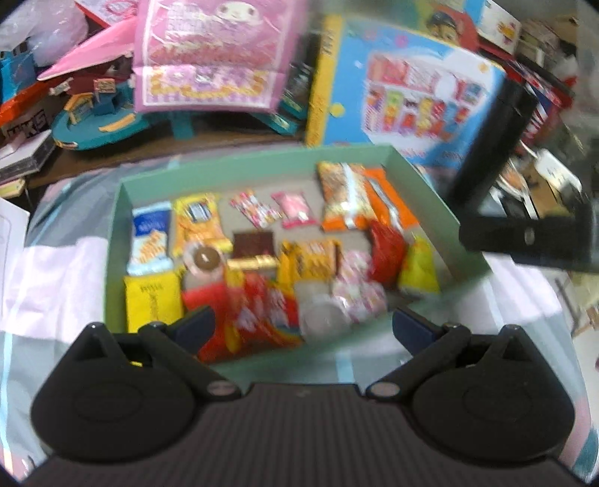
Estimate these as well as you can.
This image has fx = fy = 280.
range to point x=155, y=447 = 3.6 centimeters
depth separation point x=498, y=394 to point x=108, y=268 = 16.7 centimeters
straight-line distance point x=108, y=268 to point x=113, y=401 = 21.9 centimeters
point x=149, y=293 depth estimate = 23.6 centimeters
point x=507, y=208 z-depth = 47.8 centimeters
point x=507, y=208 → point x=270, y=289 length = 53.5 centimeters
